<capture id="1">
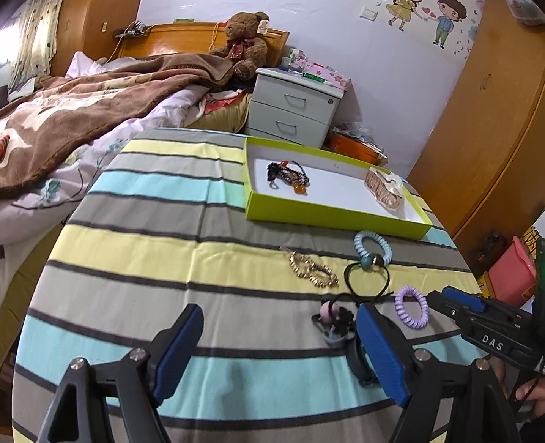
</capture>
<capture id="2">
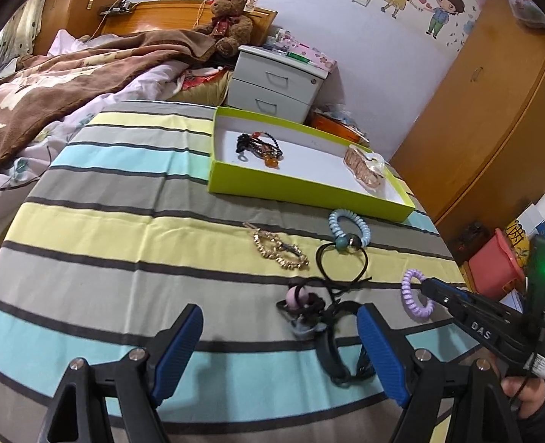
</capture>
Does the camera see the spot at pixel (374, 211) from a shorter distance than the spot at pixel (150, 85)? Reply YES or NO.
YES
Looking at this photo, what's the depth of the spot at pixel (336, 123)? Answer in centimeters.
Somewhere near 119.4 cm.
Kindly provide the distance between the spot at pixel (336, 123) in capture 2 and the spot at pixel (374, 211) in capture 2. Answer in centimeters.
I get 108.6 cm.
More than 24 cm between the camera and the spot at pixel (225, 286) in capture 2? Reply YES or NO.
NO
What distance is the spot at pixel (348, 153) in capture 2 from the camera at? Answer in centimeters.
Looks like 35.8 cm.
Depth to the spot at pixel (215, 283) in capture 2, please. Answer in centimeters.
That's 15.6 cm.
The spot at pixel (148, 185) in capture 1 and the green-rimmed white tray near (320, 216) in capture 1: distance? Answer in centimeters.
20.4 cm or so.
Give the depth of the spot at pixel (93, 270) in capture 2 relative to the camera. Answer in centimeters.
Maybe 12.6 cm.
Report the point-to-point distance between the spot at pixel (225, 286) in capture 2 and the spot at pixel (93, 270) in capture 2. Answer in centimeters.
I get 9.9 cm.
